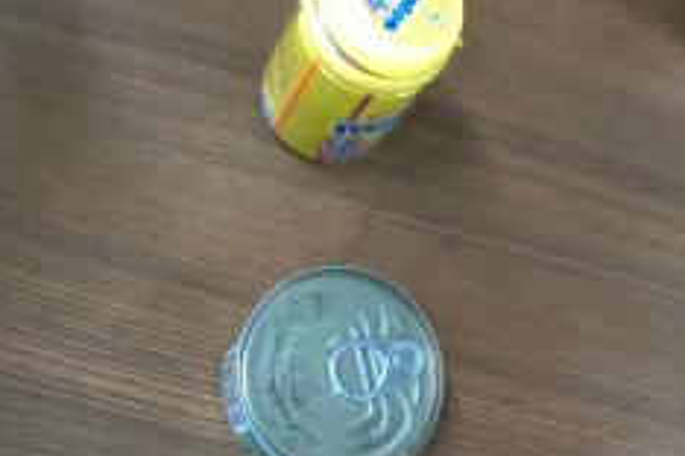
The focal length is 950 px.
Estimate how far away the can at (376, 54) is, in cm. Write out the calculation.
True size ≈ 5.2 cm
Opposite edges: (292, 15), (431, 79)
Size in pixels = √((431 − 292)² + (79 − 15)²) = 153 px
Depth = focal length × true size / size in pixels = 950 × 5.2 / 153 = 32.3 cm
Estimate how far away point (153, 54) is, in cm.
39.2
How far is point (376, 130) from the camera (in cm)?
36.1
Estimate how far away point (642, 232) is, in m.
0.431
